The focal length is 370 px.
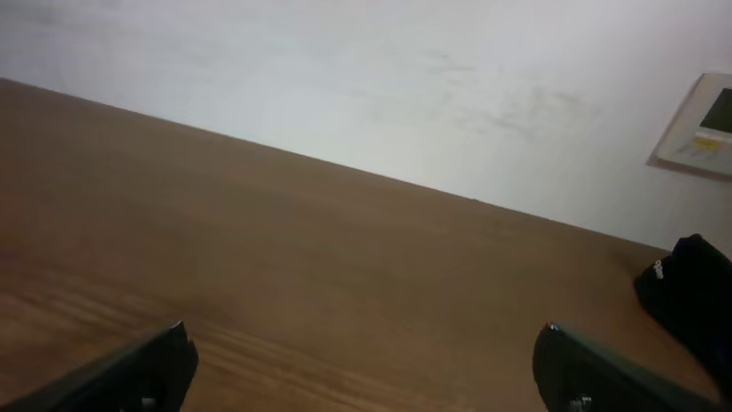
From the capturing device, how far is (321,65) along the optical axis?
57.3cm

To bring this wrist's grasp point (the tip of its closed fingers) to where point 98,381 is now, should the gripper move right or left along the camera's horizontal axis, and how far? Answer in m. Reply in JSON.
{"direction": "left", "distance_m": 0.045}

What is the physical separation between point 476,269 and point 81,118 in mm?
652

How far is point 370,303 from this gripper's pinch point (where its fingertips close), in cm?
27.1

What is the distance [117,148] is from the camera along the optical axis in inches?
20.99

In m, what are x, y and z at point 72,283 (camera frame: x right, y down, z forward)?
(-0.245, 0.066, 0.310)

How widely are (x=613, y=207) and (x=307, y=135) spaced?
0.51m

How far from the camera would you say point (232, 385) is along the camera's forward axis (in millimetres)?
260

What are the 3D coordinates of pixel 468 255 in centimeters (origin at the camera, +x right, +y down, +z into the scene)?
(13.3, 6.4, 46.8)

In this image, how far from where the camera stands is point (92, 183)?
44.3 centimetres

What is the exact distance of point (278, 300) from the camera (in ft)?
1.11

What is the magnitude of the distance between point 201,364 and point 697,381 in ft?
1.48

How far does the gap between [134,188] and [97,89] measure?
33.6 centimetres

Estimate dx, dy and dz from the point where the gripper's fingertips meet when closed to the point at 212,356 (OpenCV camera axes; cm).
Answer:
(-11.2, 7.9, 18.1)

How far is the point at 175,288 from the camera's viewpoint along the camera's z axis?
1.074ft

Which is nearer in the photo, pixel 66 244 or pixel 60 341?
pixel 60 341

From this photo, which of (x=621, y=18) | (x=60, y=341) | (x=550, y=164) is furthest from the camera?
(x=550, y=164)

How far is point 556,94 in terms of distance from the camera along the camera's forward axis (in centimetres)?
53.4

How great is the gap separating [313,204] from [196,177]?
0.17 metres

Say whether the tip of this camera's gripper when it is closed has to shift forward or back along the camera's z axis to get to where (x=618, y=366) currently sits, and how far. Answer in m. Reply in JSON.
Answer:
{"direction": "back", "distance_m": 0.027}

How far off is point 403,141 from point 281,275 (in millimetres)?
325

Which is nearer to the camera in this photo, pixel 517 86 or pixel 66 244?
pixel 66 244

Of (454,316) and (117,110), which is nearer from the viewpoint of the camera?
(454,316)

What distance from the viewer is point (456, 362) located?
316mm

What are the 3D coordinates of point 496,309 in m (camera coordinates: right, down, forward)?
(0.141, 0.110, 0.387)

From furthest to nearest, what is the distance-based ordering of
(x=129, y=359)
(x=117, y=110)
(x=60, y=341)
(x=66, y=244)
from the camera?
(x=117, y=110) → (x=66, y=244) → (x=60, y=341) → (x=129, y=359)

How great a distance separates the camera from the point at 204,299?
0.32 metres
